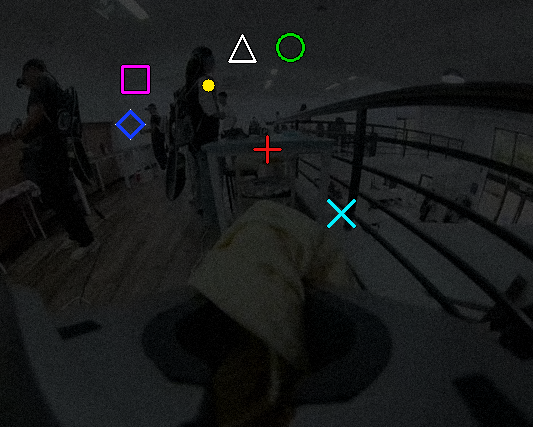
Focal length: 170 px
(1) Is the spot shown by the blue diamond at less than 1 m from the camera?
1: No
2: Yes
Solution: 1
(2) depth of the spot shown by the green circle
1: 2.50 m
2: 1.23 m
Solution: 1
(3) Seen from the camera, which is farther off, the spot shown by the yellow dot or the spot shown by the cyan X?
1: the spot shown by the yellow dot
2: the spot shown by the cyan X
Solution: 2
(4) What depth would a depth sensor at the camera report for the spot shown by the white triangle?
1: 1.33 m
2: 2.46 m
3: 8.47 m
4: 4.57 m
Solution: 2
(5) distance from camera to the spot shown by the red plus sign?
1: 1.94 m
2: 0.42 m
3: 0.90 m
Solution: 3
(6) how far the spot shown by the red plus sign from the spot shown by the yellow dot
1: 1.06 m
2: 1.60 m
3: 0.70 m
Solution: 3
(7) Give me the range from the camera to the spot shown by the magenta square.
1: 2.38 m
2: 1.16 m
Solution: 1
